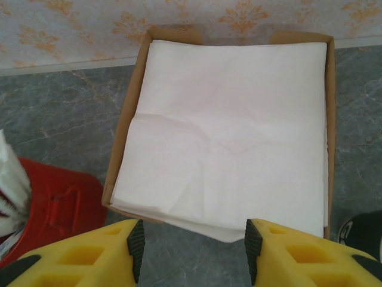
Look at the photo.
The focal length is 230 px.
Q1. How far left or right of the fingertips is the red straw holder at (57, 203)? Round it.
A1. 12 cm left, more or less.

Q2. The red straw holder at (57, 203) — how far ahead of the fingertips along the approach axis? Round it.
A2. Estimated 8 cm.

